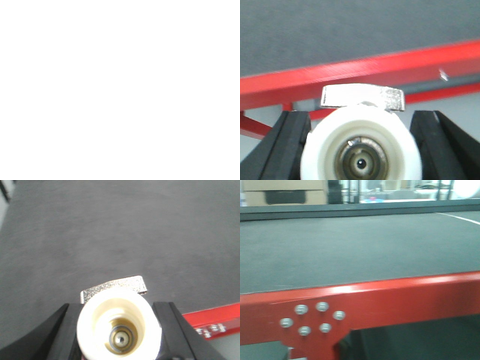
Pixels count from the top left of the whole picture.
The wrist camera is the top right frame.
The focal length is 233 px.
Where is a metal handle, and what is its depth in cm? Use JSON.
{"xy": [361, 96], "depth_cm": 11.6}
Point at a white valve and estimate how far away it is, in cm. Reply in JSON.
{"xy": [360, 138], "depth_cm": 9.2}
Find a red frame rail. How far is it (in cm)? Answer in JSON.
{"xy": [365, 72], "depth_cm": 39.0}
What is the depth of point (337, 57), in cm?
40.4
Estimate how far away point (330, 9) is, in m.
0.477
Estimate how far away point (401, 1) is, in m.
0.522
